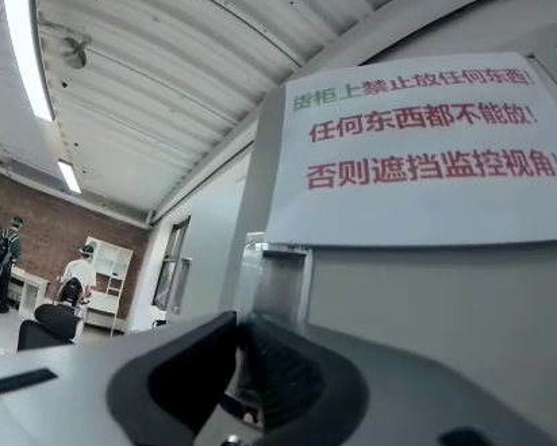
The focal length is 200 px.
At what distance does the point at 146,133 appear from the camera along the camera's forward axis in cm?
167.2

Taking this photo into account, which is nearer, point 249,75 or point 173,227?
point 249,75

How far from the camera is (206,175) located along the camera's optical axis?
200.6 centimetres

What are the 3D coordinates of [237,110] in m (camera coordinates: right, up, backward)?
(-0.305, 0.879, -1.435)

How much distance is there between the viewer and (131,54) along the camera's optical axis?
0.911 metres

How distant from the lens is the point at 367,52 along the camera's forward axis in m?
0.787

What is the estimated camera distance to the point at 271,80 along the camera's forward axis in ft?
3.878

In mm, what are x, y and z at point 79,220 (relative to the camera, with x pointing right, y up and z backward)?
(-3972, -2, -2998)

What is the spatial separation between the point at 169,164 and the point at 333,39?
211.1cm

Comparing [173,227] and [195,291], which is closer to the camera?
[195,291]

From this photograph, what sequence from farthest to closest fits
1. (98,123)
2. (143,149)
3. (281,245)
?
(143,149) > (98,123) > (281,245)

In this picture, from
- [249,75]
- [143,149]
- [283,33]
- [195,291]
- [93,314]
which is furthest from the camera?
[93,314]

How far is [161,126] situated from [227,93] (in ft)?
2.571

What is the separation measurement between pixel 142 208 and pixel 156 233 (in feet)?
2.758

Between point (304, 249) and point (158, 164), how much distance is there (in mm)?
2672

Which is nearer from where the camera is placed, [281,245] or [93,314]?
[281,245]

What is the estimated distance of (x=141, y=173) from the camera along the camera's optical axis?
7.987 feet

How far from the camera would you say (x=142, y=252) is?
3822 mm

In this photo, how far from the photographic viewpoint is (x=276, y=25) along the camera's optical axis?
2.752 feet

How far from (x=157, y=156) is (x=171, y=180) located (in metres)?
0.568

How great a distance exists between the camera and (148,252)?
3595 millimetres

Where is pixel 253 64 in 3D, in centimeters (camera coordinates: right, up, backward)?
(-13.3, 99.6, -107.4)

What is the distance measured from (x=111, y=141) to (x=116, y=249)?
2.661 metres
